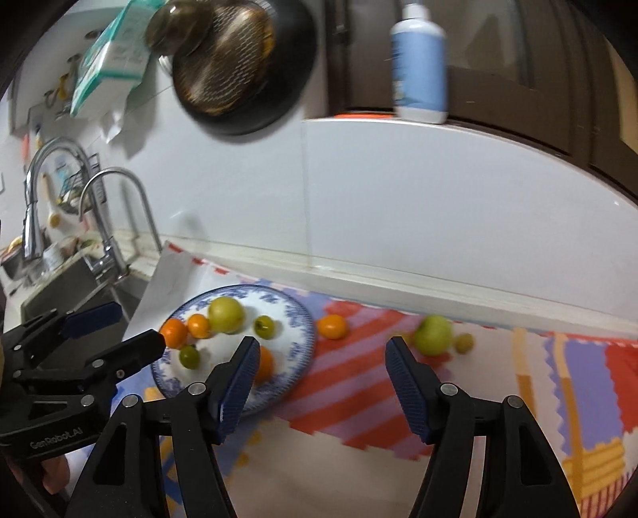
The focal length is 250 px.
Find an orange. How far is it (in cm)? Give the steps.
Location: (333, 326)
Opposite edges: (317, 329), (348, 325)
Apparent span = sqrt((348 - 317)^2 + (329 - 325)^2) = 31 px
Real span ≈ 3.8 cm
Distance from the camera = focal length * real span / apparent span = 250 * 3.8 / 31 = 30.6 cm
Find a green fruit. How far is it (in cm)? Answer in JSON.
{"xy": [227, 313], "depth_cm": 28.5}
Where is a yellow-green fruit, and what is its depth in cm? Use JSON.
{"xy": [463, 342], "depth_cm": 25.6}
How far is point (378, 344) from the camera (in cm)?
28.9
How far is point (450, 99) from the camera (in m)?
0.221
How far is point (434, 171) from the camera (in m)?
0.228
